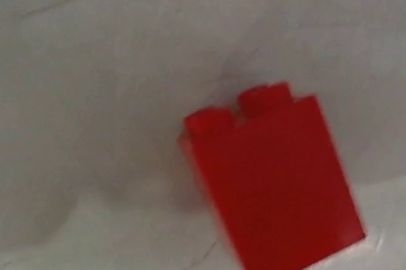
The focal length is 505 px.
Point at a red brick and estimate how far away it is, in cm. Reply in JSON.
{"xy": [274, 184], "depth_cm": 11.8}
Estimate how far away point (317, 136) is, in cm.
12.0
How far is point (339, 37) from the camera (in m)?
0.148
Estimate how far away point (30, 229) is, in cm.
13.4
